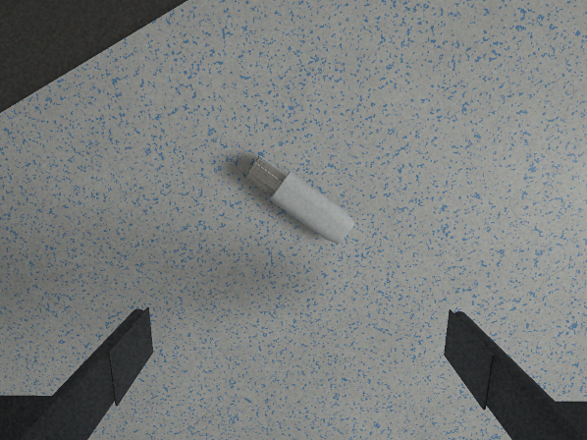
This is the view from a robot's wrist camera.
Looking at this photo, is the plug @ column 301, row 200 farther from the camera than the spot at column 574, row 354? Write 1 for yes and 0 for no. 0
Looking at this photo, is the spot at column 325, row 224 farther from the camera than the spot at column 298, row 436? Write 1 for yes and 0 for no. 0
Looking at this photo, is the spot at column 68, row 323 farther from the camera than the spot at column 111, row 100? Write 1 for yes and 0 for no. 1
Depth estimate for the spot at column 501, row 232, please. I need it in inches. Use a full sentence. The camera is separated from the spot at column 501, row 232 by 6 inches.
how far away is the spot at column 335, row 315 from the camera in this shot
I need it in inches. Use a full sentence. The estimated depth of the spot at column 335, row 315 from the camera is 7 inches.
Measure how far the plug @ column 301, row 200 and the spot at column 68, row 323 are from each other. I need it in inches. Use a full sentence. The real-world distance between the plug @ column 301, row 200 and the spot at column 68, row 323 is approximately 6 inches.
